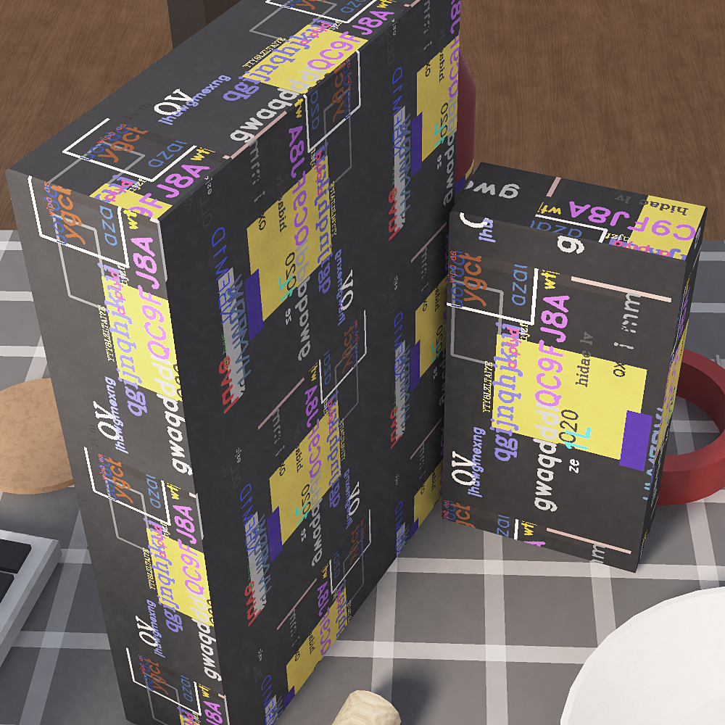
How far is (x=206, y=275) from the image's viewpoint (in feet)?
1.416

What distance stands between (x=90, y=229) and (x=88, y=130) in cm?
3.9

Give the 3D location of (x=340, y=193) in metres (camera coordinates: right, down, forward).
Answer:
(-0.008, -0.060, 0.494)

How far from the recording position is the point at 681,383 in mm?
749

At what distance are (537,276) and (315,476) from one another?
0.123 meters

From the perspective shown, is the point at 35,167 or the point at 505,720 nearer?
the point at 35,167

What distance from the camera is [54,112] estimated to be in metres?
2.506

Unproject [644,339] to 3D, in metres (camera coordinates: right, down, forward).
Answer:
(0.116, -0.009, 0.572)

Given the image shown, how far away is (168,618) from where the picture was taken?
1.745ft

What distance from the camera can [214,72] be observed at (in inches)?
18.21

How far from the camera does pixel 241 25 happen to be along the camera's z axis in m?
0.487

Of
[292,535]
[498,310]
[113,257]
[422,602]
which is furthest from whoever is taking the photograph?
[422,602]

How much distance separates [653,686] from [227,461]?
0.763ft

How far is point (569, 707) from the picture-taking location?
57.6cm

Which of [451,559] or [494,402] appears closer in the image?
[494,402]

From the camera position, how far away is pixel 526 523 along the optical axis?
0.668 m

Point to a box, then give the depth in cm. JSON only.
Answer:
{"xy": [563, 358], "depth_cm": 59.5}

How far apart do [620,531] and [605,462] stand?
0.043 m
